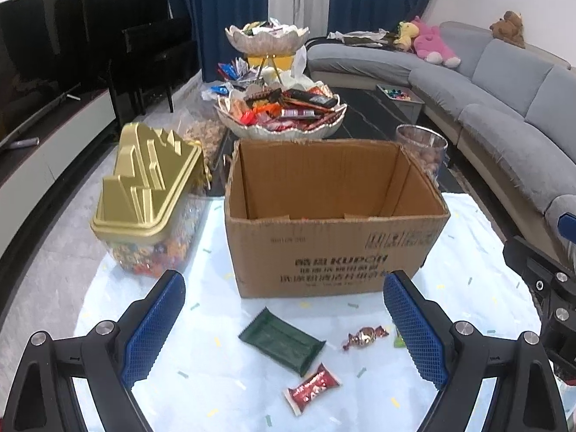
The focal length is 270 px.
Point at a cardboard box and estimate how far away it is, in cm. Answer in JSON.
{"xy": [331, 240], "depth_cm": 25.4}
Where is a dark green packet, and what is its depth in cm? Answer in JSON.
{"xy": [286, 344], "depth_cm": 28.0}
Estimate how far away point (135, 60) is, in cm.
140.7
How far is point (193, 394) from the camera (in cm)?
23.2
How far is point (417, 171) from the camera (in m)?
0.32
